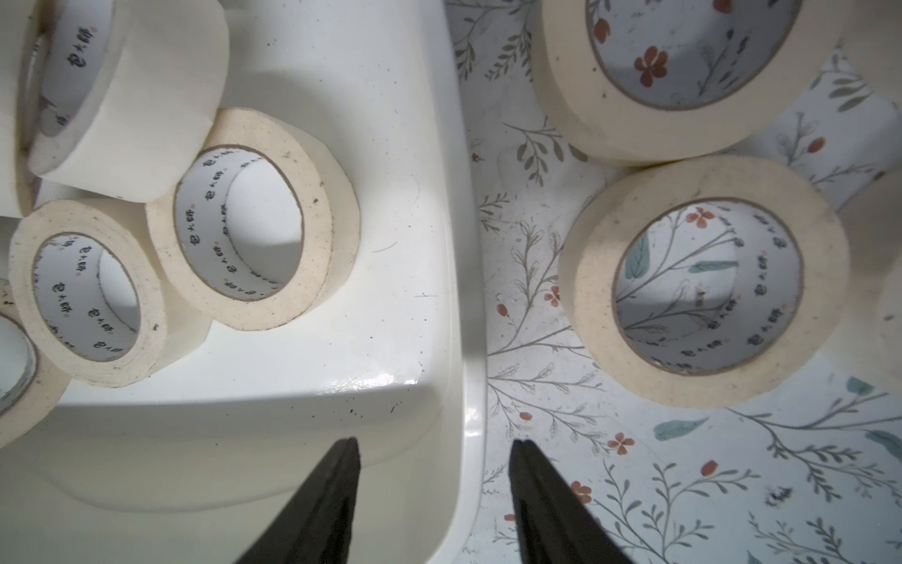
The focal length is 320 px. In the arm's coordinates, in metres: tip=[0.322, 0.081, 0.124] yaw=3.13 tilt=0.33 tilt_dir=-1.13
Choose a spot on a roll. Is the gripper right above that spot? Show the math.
Roll: at (703, 275)
Where the gripper would land: (450, 406)
Offset right in the image ≈ 0.136 m
Offset up in the image ≈ 0.038 m
Image right, in the arm's axes = (cos(yaw), sin(yaw)) = (cos(3.13), sin(3.13)) = (-1.000, 0.012)
Image up, in the arm's axes = (-sin(yaw), cos(yaw)) = (-0.012, -1.000)
Move = offset right × image right + offset up × image up = 0.136 × (-1.000, 0.012) + 0.038 × (-0.012, -1.000) = (-0.136, -0.036) m
Goal = tip + move = (0.322, 0.081) + (-0.136, -0.036) = (0.186, 0.045) m
Length of the move = √((-0.136)² + (-0.036)²) = 0.141 m
Lined up (within 0.02 m)? 0.141 ≥ 0.02, so no
